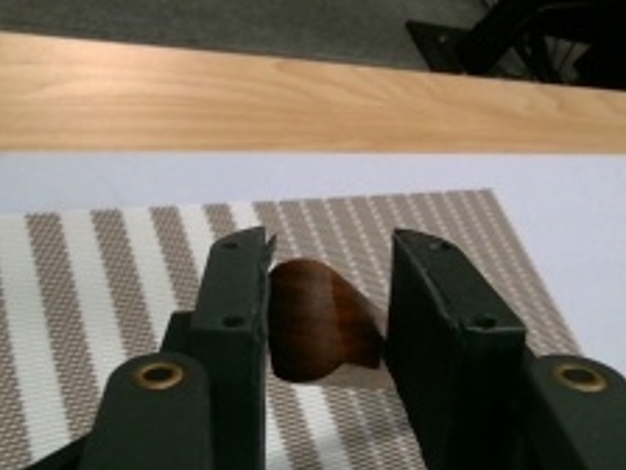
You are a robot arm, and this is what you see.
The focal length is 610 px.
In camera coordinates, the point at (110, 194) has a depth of 22.8 cm.
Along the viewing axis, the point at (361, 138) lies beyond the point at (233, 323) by 27.1 cm.
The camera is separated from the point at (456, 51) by 179.8 cm.
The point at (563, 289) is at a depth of 32.6 cm.
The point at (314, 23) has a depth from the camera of 160.0 cm.
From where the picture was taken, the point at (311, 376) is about 9.7 cm away.
